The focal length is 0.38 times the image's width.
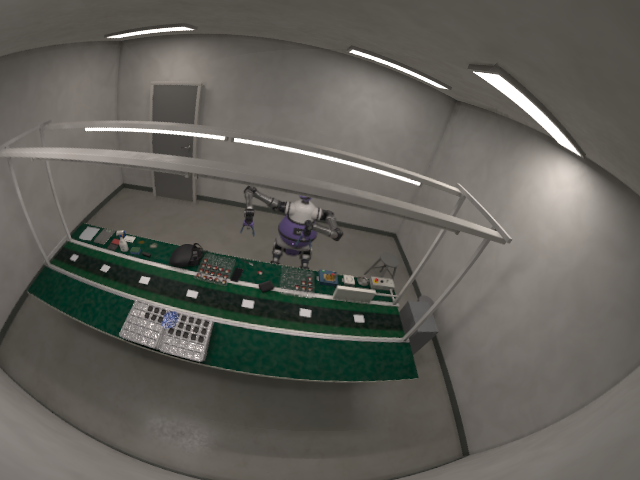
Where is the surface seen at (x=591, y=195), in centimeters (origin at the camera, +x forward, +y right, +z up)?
(103.6, 216.4, 35.5)

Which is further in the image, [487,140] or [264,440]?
[487,140]

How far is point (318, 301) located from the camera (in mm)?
2005

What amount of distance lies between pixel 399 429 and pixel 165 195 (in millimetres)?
4859

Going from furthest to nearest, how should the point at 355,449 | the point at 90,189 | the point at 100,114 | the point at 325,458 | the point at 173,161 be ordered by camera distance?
the point at 90,189 → the point at 100,114 → the point at 355,449 → the point at 325,458 → the point at 173,161

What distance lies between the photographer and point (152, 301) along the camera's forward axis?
4.983 ft

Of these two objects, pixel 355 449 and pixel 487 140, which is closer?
pixel 355 449

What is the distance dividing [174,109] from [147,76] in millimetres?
838

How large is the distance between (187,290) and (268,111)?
2674 millimetres

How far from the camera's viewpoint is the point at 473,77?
128.8 centimetres

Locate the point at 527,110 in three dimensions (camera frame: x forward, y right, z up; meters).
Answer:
(1.104, 1.472, 0.919)

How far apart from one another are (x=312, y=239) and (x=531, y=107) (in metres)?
2.281

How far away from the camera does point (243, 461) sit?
1337 mm

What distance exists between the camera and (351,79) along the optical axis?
2865 mm

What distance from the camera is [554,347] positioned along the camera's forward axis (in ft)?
3.871

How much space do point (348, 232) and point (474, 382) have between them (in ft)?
10.298

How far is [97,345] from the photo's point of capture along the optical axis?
158.1cm

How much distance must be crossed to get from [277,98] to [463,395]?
4.451 metres

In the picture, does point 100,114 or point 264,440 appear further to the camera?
point 100,114

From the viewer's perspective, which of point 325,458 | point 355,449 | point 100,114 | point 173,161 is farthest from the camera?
point 100,114

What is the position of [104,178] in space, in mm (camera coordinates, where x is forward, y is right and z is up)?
(2964, -3743, 1068)

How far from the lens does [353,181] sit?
3875 millimetres

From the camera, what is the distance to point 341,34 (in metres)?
1.542
